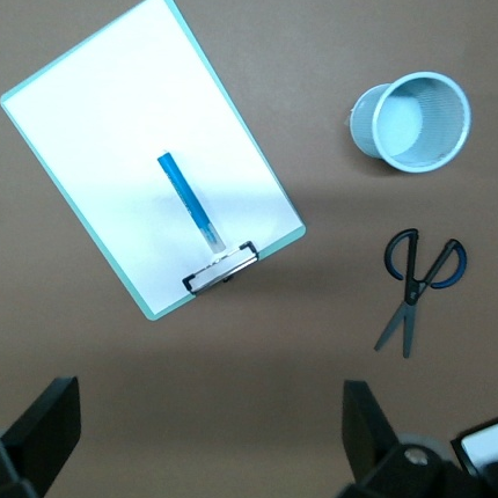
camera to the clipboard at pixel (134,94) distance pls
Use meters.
About 0.494 meters.
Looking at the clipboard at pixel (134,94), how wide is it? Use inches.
The clipboard at pixel (134,94): about 8.7 inches.
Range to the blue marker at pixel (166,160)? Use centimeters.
About 49.4 centimeters.
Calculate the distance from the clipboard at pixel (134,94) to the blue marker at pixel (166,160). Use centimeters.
Just about 8.1 centimeters.
